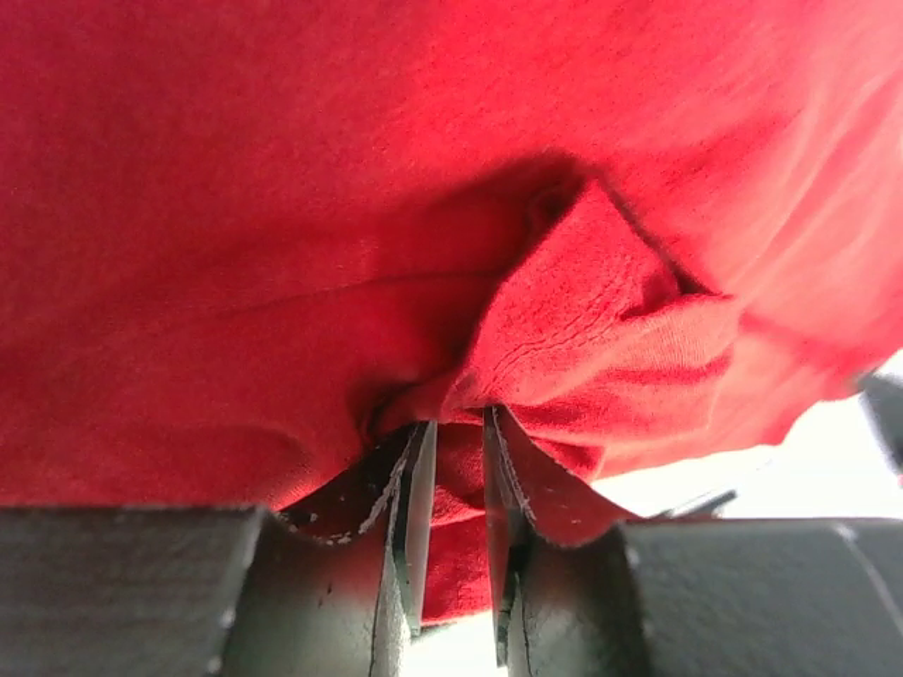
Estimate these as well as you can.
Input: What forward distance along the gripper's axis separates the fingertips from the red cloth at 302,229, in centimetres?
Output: ~0.5 cm.
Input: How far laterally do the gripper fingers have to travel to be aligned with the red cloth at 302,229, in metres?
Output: Left 0.029 m.
